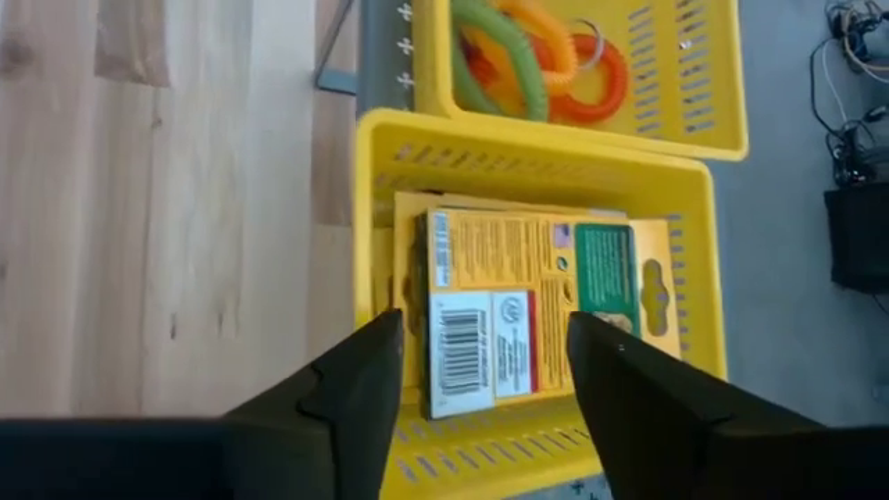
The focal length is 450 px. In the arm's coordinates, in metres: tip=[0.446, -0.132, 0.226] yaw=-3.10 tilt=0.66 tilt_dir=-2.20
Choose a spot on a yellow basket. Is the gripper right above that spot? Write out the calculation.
Yellow basket: pixel (681, 118)
Spot straight below the gripper: (418, 325)
Offset right in the image ≈ 0.135 m
Offset up in the image ≈ 0.098 m
Image right, in the arm's axes = (cos(yaw), sin(yaw)) = (cos(-3.10), sin(-3.10)) = (-0.999, -0.042)
Image up, in the arm's axes = (-sin(yaw), cos(yaw)) = (0.042, -0.999)
Move = offset right * image right + offset up * image up = 0.135 * (-0.999, -0.042) + 0.098 * (0.042, -0.999) = (-0.131, -0.104) m
Target = tip + move = (0.446, -0.132) + (-0.131, -0.104) = (0.315, -0.236) m
Length of the move = sqrt((-0.131)^2 + (-0.104)^2) = 0.167 m
Lined up (within 0.02 m)? 0.167 >= 0.02, so no
